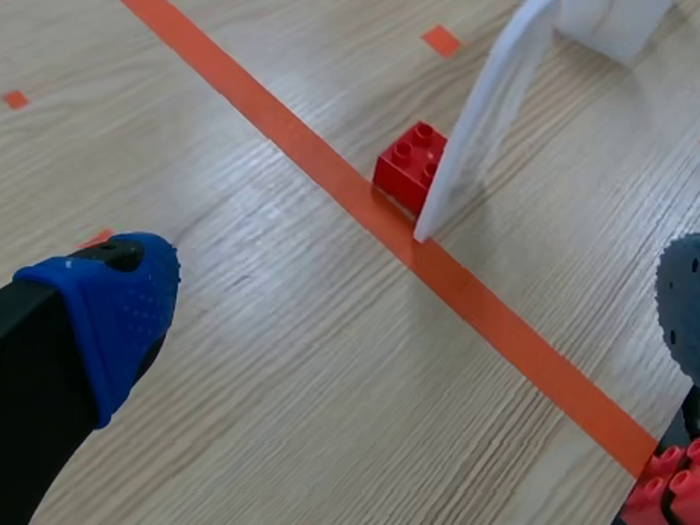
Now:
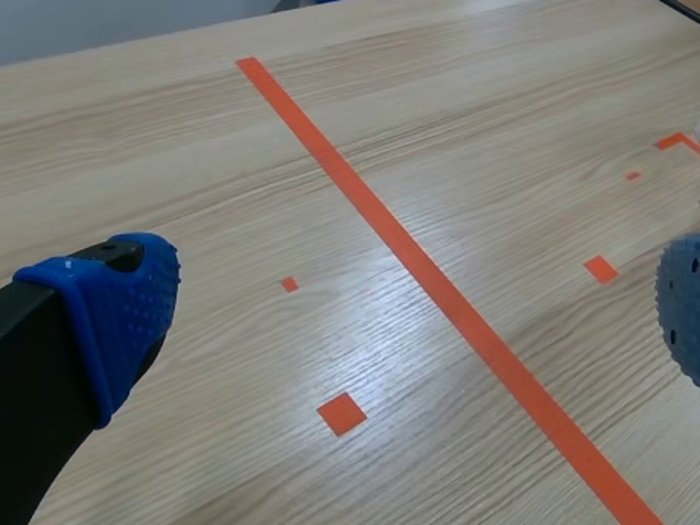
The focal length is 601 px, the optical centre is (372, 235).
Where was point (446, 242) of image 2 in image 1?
[241, 26]
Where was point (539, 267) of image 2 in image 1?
[365, 45]
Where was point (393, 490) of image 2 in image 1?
[180, 343]
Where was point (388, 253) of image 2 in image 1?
[160, 46]
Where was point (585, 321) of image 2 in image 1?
[424, 104]
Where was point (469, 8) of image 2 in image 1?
out of view
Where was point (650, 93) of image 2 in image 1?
out of view
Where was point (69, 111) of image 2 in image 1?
out of view
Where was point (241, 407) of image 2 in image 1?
out of view
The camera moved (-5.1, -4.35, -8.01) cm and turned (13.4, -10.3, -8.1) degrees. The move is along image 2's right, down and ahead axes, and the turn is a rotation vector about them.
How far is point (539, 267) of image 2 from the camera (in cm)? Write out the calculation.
Match in image 1: (365, 45)
Lens distortion: small
With the camera's turn undone = (365, 45) rotated by (-13.4, 10.3, 8.1) degrees = (489, 198)
Parallax in y = 198 - 267 = -69 px
Pixels from centre = 198 - 235 = -37 px
Depth = (focal length * move down - pixels from centre * move ahead) / parallax = (601 * (-4.35) - (-37) * (-8.01)) / (-69) = (-2614.35 - 296.37) / (-69) = -2910.72 / (-69) = 42.2 cm
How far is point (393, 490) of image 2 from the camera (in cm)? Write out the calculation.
Match in image 1: (180, 343)
Lens distortion: small
With the camera's turn undone = (180, 343) rotated by (-13.4, 10.3, 8.1) degrees = (262, 467)
Parallax in x = 262 - 393 = -131 px
Pixels from centre = 262 - 372 = -110 px
Depth = (focal length * move right - pixels from centre * move ahead) / parallax = (601 * (-5.1) - (-110) * (-8.01)) / (-131) = (-3065.1 - 881.1) / (-131) = -3946.2 / (-131) = 30.1 cm
